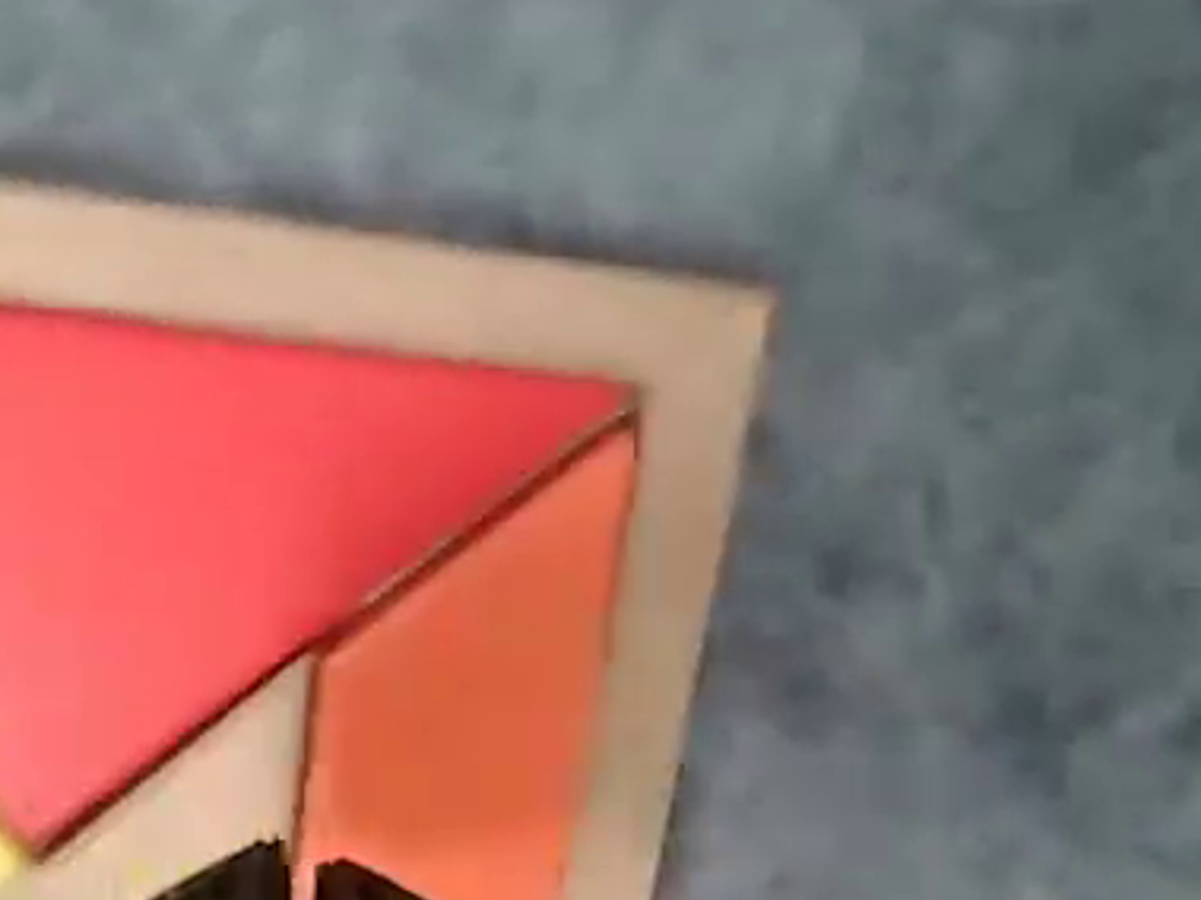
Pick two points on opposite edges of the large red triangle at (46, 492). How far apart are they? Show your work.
True size: about 4.7 cm
Edge pixels: (4, 826), (69, 311)
Apparent size = sqrt((69 - 4)^2 + (826 - 311)^2) = 519 px
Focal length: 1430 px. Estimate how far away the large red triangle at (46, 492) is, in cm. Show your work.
Depth = focal length * true size / apparent size = 1430 * 4.7 / 519 = 12.9 cm
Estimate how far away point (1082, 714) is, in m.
0.143
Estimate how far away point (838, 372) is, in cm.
13.4
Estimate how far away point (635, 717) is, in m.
0.134
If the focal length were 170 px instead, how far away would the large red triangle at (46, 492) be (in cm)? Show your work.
Depth = focal length * true size / apparent size = 170 * 4.7 / 519 = 1.5 cm
